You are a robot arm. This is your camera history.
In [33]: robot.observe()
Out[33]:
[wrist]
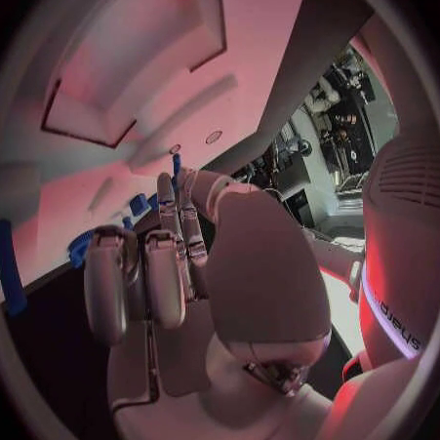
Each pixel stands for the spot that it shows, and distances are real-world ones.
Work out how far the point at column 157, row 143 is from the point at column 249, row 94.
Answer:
about 9.8 cm
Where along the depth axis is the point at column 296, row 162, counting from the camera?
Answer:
about 130.1 cm
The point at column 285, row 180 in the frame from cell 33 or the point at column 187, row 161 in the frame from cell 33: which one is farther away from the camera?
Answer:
the point at column 285, row 180 in the frame from cell 33
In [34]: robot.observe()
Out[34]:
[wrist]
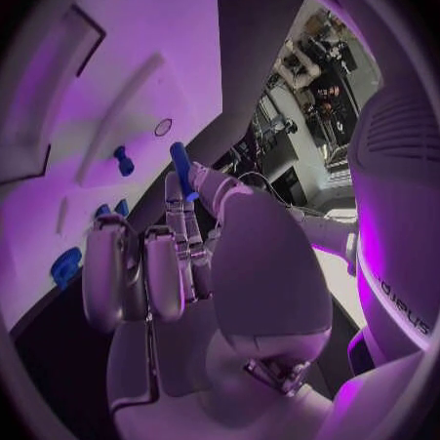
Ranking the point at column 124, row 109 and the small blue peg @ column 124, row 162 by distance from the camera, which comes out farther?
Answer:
the small blue peg @ column 124, row 162
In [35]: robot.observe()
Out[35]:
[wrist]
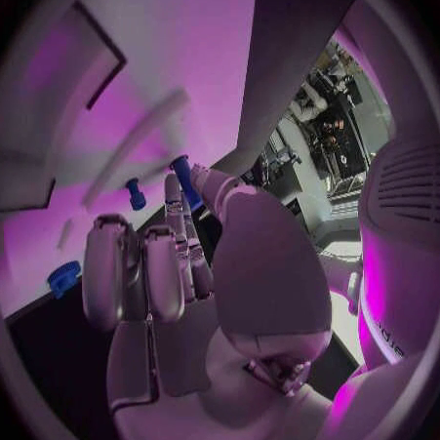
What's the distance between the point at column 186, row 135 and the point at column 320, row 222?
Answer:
about 350.2 cm
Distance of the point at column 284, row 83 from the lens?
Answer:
about 11.5 cm
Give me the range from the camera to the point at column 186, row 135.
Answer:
about 10.4 cm
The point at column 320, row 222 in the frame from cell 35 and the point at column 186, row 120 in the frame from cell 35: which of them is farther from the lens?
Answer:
the point at column 320, row 222 in the frame from cell 35
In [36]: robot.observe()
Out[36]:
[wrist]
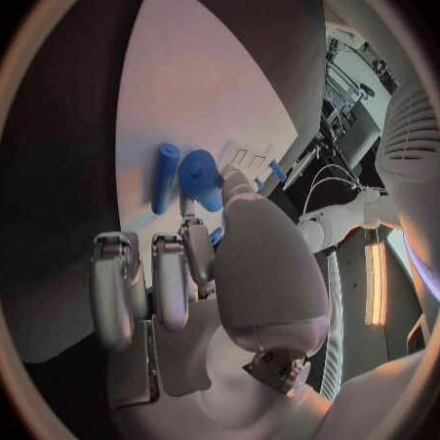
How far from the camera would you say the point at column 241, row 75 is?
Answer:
about 8.0 cm
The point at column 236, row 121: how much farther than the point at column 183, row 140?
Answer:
about 2.4 cm
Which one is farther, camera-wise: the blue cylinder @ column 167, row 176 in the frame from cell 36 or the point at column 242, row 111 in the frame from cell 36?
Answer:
the point at column 242, row 111 in the frame from cell 36
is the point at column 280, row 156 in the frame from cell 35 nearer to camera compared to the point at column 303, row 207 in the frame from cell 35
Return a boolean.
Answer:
true
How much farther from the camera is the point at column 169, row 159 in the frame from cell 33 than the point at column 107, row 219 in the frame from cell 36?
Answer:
4.6 cm
